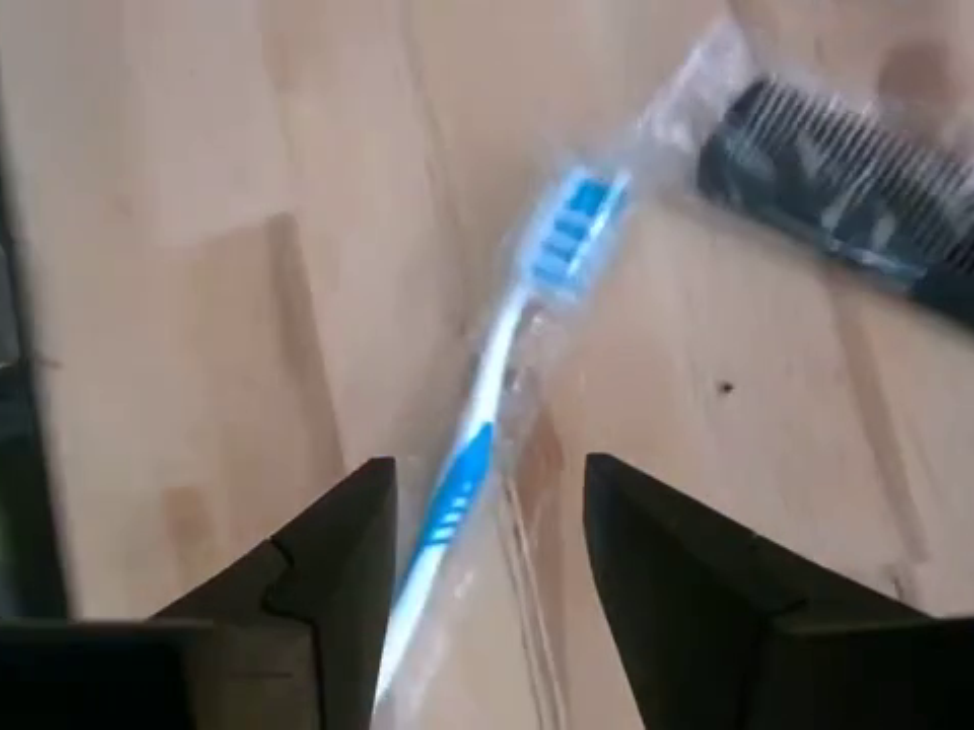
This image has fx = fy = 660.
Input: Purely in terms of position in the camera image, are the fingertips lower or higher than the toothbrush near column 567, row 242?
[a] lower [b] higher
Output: a
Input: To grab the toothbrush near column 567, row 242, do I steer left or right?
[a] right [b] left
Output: a
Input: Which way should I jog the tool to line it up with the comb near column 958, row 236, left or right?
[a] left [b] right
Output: b
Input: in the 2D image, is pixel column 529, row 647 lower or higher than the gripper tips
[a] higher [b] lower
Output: b
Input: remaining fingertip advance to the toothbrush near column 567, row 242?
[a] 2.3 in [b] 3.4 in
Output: a
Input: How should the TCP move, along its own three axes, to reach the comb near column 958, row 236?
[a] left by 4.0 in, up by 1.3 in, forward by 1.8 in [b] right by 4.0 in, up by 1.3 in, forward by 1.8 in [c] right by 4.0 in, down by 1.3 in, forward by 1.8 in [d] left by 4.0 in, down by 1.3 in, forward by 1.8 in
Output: b
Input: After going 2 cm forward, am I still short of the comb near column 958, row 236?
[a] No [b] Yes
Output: b
